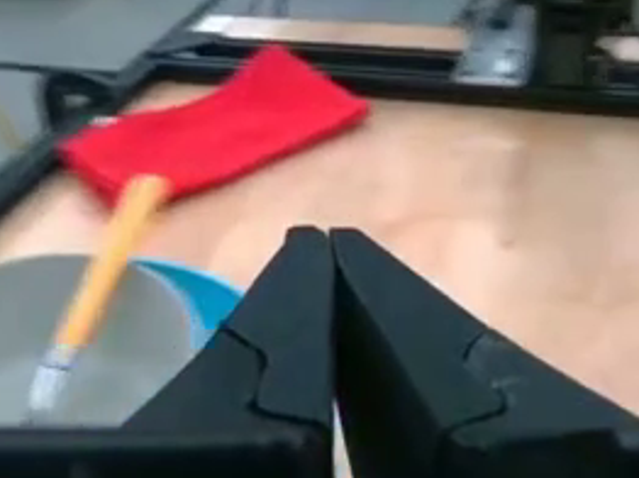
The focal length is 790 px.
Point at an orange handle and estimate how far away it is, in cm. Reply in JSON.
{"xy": [147, 189], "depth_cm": 40.2}
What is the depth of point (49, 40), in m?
3.65
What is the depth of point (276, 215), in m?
0.54
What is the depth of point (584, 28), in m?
0.63
